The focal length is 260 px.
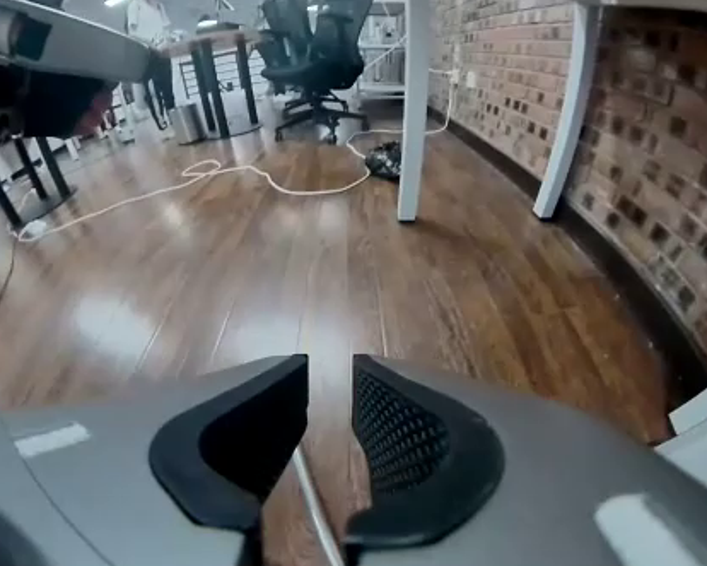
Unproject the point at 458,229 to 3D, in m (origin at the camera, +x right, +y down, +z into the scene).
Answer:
(0.324, -0.153, 0.757)

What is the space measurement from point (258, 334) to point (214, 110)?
2.049 metres

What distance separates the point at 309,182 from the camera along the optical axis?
1007 mm

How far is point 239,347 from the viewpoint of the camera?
49.6cm

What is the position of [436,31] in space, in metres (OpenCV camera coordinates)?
(0.683, -1.813, 1.334)

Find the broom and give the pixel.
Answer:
(311, 503)

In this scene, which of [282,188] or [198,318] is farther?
[282,188]

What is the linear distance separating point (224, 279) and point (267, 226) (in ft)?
0.813

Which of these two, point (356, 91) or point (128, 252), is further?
point (356, 91)

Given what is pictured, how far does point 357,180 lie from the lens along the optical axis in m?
1.008

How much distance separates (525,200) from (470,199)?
23.2 cm

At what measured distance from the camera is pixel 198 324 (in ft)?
1.731

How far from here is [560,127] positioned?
57.9cm

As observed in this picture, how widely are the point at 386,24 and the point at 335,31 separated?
165.9cm

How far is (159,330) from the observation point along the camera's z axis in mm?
504

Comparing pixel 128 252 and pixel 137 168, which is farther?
pixel 137 168

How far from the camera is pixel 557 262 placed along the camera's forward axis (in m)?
0.645

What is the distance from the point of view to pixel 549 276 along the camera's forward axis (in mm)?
612
